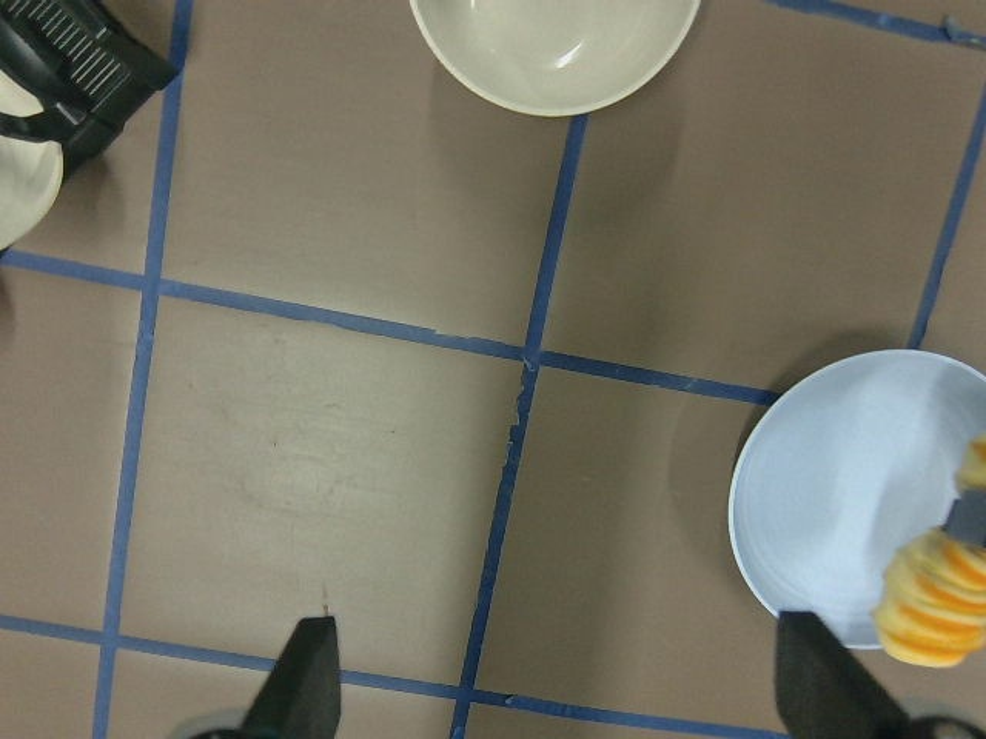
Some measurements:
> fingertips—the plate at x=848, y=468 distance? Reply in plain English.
0.384 m.
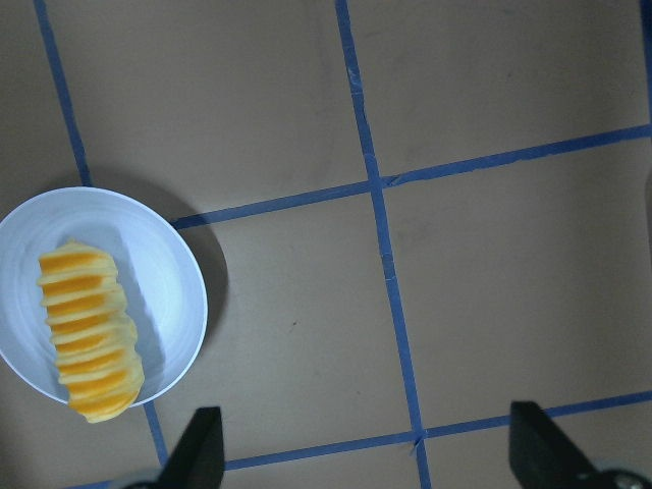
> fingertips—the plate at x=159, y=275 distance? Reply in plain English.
0.312 m.
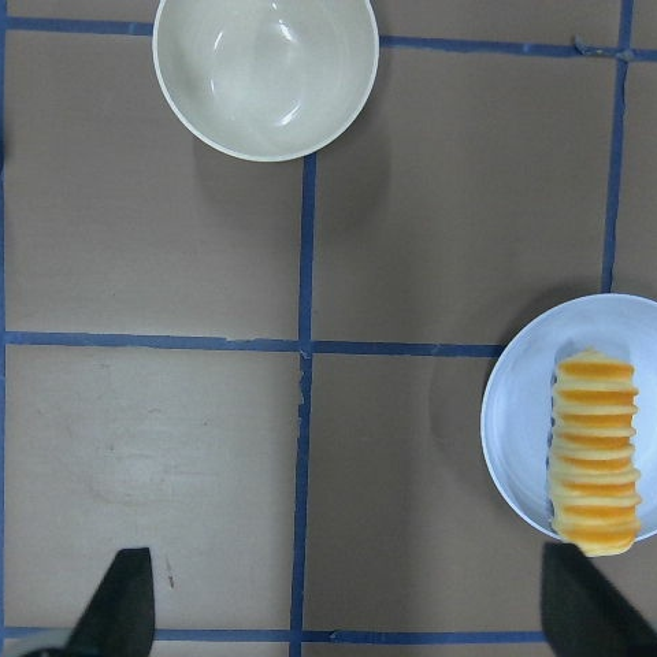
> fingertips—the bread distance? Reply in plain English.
0.377 m.
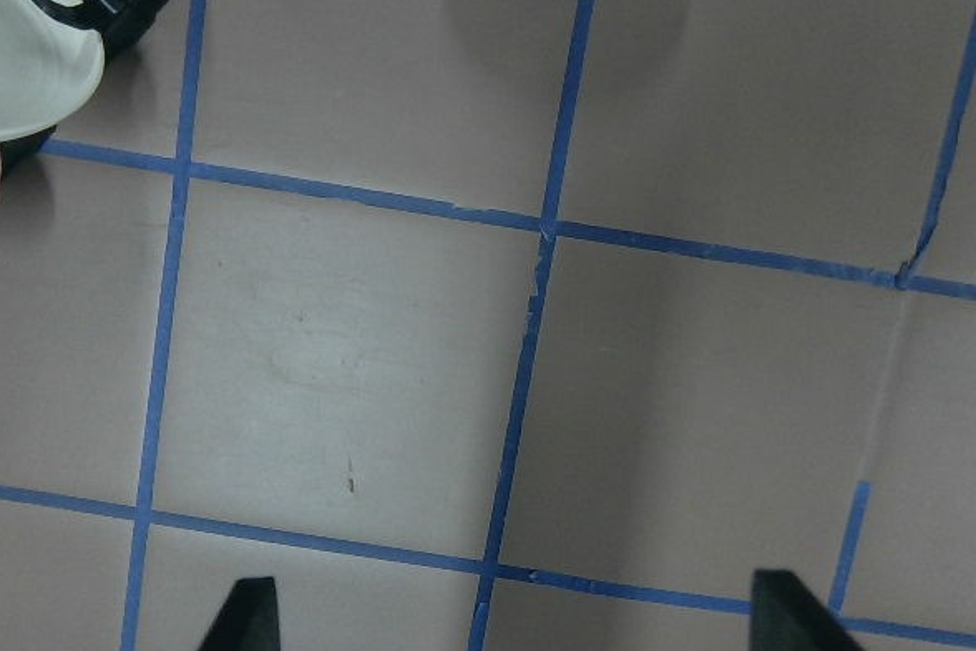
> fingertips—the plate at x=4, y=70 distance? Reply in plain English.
0.429 m.
